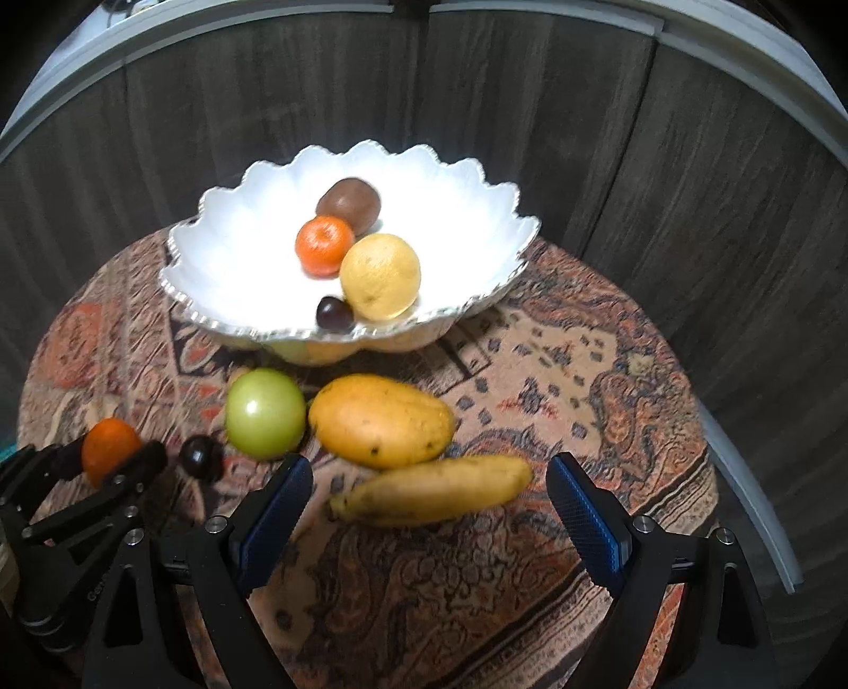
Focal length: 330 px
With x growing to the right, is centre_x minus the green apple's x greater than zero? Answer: yes
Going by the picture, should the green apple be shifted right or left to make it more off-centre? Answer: left
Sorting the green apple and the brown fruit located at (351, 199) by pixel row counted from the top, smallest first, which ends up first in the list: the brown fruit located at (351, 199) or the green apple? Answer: the brown fruit
